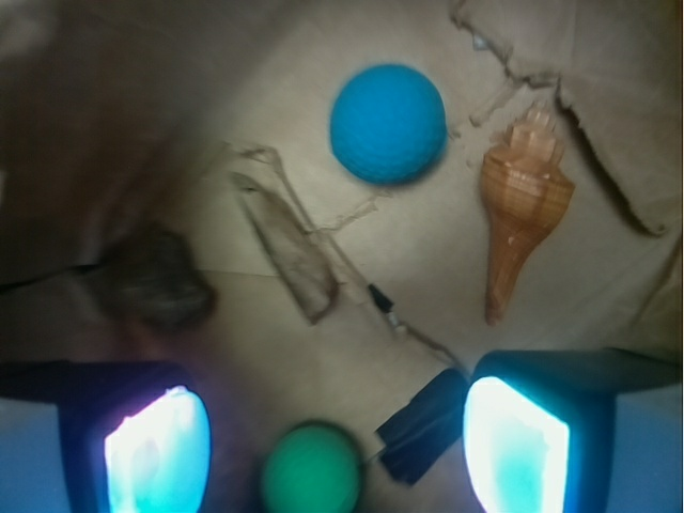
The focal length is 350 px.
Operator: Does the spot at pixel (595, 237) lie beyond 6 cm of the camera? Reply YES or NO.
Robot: YES
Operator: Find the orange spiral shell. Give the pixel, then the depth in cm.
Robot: (519, 202), 11.7 cm
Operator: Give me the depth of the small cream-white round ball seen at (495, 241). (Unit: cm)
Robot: small cream-white round ball not found
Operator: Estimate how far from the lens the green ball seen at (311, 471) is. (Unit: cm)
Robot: 13.1 cm
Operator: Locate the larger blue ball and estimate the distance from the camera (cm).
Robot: (388, 124), 11.2 cm
